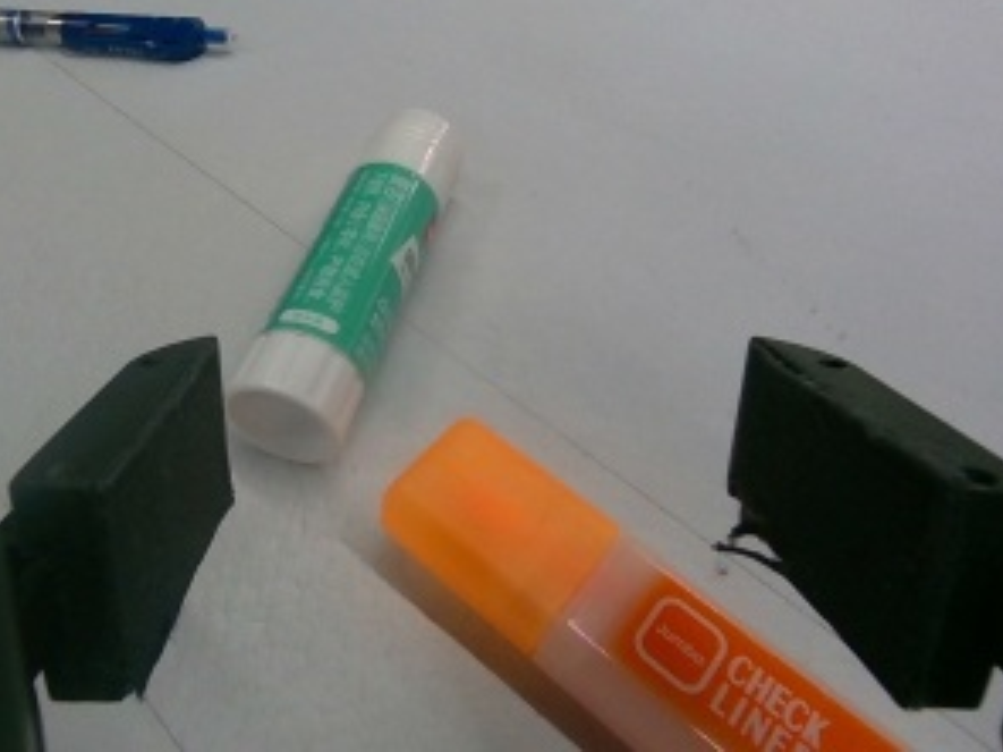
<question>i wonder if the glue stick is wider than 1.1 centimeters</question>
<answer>yes</answer>
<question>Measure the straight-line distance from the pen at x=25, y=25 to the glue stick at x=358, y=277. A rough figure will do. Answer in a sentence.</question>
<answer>The direct distance between the pen and the glue stick works out to 19 centimeters.</answer>
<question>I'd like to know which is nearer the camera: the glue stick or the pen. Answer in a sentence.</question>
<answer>For the glue stick versus the pen, closer to the camera is the glue stick.</answer>
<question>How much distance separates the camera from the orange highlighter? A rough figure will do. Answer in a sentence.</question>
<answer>The range from the camera to the orange highlighter is 12 centimeters.</answer>
